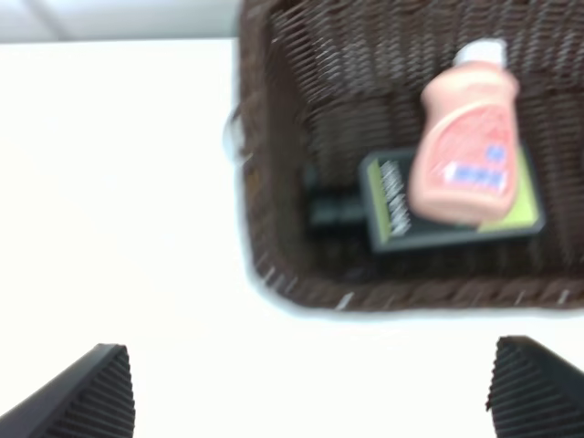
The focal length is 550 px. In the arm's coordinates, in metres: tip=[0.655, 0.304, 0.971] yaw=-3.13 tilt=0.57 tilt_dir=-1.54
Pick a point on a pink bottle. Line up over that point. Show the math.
Pink bottle: at (463, 177)
Spot straight below the gripper: (304, 330)
Gap right in the image ≈ 0.092 m
Gap up in the image ≈ 0.089 m
Image right, in the arm's axes = (cos(yaw), sin(yaw)) = (cos(-3.13), sin(-3.13)) = (-1.000, -0.012)
Image up, in the arm's axes = (-sin(yaw), cos(yaw)) = (0.012, -1.000)
Move = gap right * image right + gap up * image up = 0.092 * (-1.000, -0.012) + 0.089 * (0.012, -1.000) = (-0.091, -0.090) m
Goal = tip + move = (0.655, 0.304) + (-0.091, -0.090) = (0.564, 0.214) m
Distance to move = sqrt((-0.091)^2 + (-0.090)^2) = 0.128 m
Lined up already (within 0.02 m)? 0.128 >= 0.02, so no
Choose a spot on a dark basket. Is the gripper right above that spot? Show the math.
Dark basket: at (338, 70)
Spot straight below the gripper: (304, 330)
Gap right in the image ≈ 0.025 m
Gap up in the image ≈ 0.183 m
Image right, in the arm's axes = (cos(yaw), sin(yaw)) = (cos(-3.13), sin(-3.13)) = (-1.000, -0.012)
Image up, in the arm's axes = (-sin(yaw), cos(yaw)) = (0.012, -1.000)
Move = gap right * image right + gap up * image up = 0.025 * (-1.000, -0.012) + 0.183 * (0.012, -1.000) = (-0.023, -0.183) m
Goal = tip + move = (0.655, 0.304) + (-0.023, -0.183) = (0.632, 0.121) m
Distance to move = sqrt((-0.023)^2 + (-0.183)^2) = 0.184 m
Lined up (within 0.02 m)? 0.184 >= 0.02, so no
